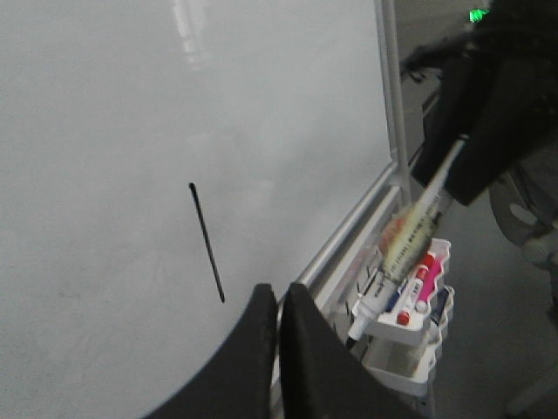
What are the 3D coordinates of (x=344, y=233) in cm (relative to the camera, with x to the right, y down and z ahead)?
(7.4, 4.7, 48.5)

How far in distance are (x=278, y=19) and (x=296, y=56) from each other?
0.040 metres

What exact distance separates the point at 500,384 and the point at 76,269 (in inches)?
50.23

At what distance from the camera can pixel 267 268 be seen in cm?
34.3

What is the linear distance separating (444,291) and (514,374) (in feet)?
2.616

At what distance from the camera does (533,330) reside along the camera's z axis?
4.275 feet

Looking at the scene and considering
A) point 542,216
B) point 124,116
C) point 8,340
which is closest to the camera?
point 8,340

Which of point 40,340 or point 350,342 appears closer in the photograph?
point 40,340

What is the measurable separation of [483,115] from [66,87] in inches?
8.09

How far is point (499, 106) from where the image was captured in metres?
0.222

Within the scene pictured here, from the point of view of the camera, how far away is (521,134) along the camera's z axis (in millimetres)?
219

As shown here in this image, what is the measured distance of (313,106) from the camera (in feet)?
1.400

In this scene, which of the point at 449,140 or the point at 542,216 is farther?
the point at 542,216

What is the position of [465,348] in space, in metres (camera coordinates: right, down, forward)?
(0.550, 0.464, 1.288)

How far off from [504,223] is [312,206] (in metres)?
0.650

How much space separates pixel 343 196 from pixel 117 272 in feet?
1.041

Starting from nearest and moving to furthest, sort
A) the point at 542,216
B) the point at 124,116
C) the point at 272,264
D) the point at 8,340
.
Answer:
1. the point at 8,340
2. the point at 124,116
3. the point at 272,264
4. the point at 542,216

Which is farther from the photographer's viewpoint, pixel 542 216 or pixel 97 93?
pixel 542 216

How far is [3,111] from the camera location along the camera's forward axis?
174 mm

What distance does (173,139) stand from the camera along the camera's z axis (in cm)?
25.1

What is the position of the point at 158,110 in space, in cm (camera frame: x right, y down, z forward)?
(-6.8, -4.6, 24.2)

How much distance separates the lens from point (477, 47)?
0.798 feet

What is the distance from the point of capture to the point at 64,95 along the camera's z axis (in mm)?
195
